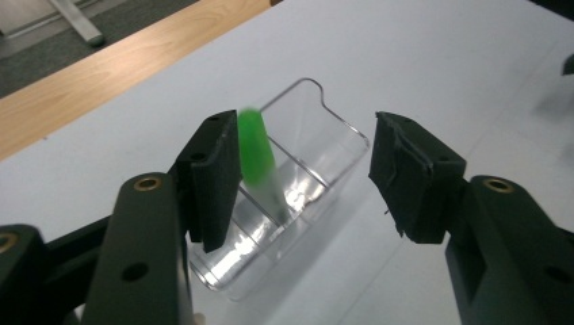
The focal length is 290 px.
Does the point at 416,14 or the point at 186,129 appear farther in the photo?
the point at 416,14

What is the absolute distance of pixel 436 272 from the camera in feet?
0.773

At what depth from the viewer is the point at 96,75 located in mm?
340

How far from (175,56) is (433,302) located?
374 millimetres

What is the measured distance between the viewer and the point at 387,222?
0.254m

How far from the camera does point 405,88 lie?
0.331 metres

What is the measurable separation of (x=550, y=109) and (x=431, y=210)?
0.361 m

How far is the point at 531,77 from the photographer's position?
0.353 m

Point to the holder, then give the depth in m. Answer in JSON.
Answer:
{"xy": [324, 126], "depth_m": 0.218}

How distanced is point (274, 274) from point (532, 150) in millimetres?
290

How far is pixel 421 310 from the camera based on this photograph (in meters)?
0.222

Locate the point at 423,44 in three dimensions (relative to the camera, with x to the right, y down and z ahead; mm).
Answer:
(172, -150, 370)

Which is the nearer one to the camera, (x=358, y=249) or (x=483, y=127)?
(x=358, y=249)

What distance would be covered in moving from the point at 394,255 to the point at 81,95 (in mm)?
362

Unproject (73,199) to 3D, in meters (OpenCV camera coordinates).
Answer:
(-0.181, 0.031, 0.247)

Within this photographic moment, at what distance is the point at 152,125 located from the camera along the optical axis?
287 mm

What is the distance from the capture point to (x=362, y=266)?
9.27 inches

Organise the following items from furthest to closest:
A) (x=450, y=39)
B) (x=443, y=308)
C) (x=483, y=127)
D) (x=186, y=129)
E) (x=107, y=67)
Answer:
(x=450, y=39)
(x=107, y=67)
(x=483, y=127)
(x=186, y=129)
(x=443, y=308)
